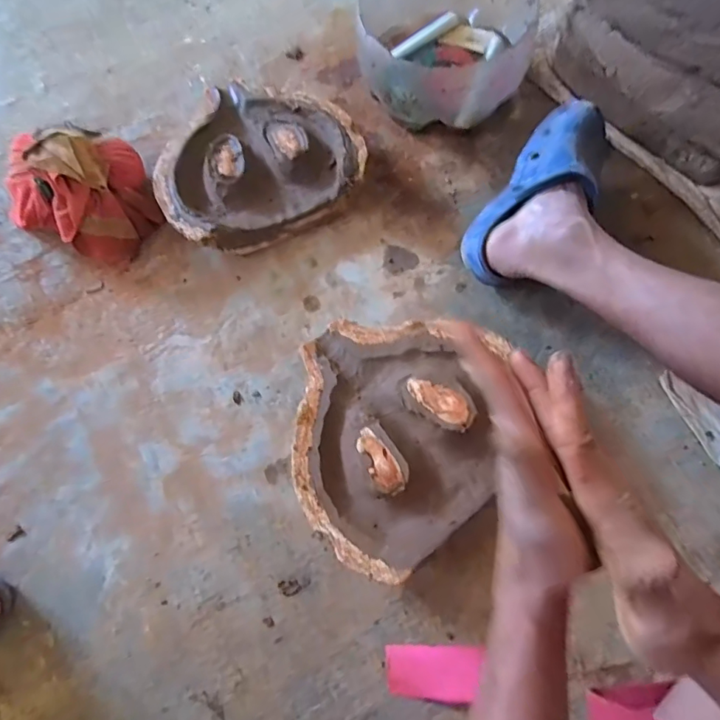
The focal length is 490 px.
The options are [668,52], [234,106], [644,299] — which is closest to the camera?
[644,299]

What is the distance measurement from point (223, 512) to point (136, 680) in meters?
0.182

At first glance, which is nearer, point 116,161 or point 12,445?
point 12,445

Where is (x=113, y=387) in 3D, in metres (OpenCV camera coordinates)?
(-0.309, 0.035, 0.612)

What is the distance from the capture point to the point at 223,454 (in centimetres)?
58.0

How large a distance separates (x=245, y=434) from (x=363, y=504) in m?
0.172

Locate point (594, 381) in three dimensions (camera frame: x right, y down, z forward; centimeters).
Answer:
(27.9, 2.6, 58.1)

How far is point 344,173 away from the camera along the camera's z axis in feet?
2.040

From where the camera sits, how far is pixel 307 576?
53.2cm

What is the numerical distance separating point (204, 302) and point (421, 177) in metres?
0.350

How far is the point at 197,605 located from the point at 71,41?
0.907 m

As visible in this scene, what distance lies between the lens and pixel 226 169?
0.643 metres

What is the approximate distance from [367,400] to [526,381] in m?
0.266

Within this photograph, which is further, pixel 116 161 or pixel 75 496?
pixel 116 161

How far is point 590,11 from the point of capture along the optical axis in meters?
0.601

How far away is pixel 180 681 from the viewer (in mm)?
500

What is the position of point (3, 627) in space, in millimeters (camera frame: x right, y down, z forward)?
(-374, 280, 512)

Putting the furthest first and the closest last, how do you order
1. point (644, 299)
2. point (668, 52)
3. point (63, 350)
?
point (63, 350)
point (668, 52)
point (644, 299)

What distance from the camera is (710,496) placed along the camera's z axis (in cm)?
52.6

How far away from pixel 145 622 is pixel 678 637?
0.504 meters

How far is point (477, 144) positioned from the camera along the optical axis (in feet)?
2.346

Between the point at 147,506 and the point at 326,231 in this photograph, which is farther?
the point at 326,231

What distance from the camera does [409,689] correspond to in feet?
1.565
